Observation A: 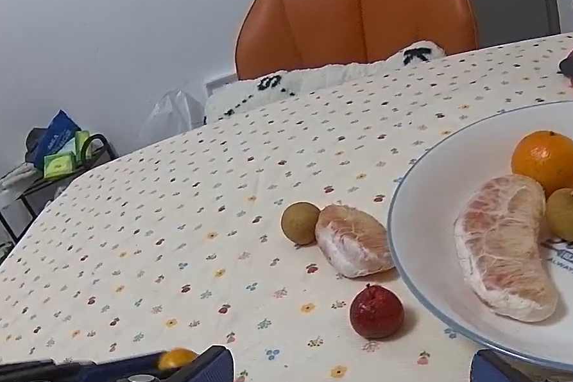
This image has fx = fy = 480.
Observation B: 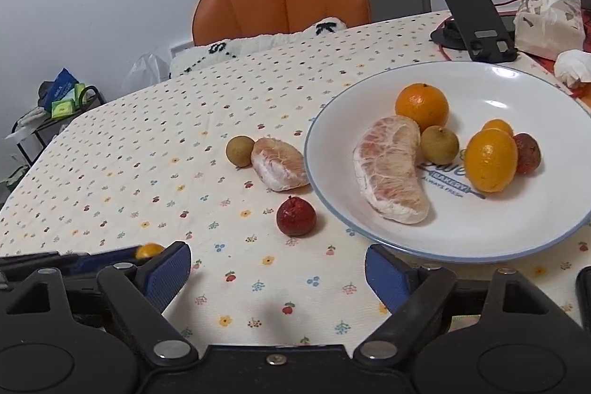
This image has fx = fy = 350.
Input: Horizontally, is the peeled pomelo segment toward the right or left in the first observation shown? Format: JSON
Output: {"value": "right"}
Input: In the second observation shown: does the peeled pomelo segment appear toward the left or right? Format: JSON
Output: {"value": "right"}
